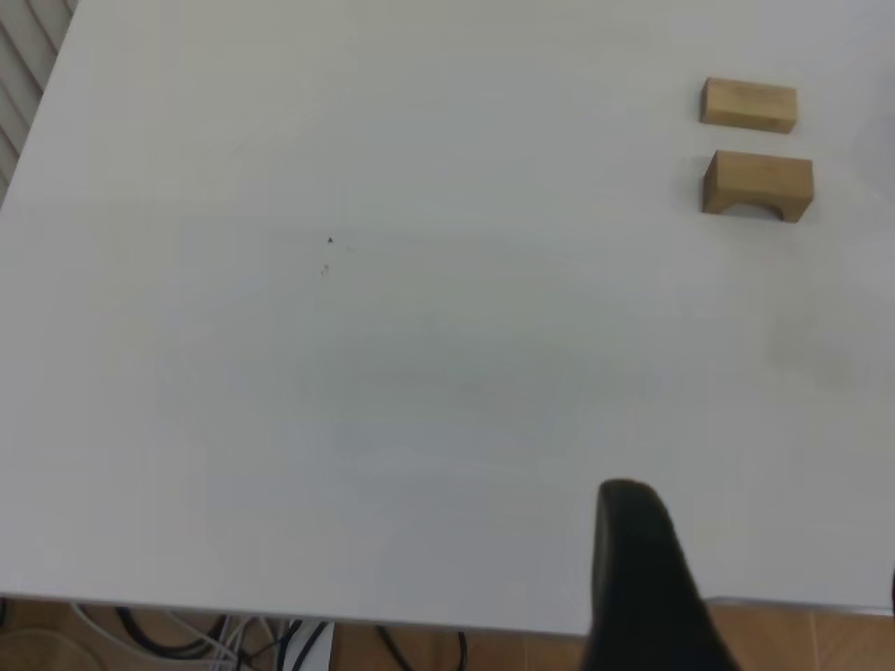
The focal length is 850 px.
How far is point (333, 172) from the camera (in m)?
0.561
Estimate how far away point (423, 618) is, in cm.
44.1
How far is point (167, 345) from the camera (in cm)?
50.2
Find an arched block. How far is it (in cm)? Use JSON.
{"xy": [757, 185], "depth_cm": 52.7}
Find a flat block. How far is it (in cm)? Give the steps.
Pixel: (750, 105)
Endpoints: (701, 99), (797, 112)
Size in pixels = sqrt((797 - 701)**2 + (112 - 99)**2) = 97 px
Actual size ~ 6.2 cm
Distance = focal length * actual size / size in pixels = 850 * 6.2 / 97 = 54.3 cm
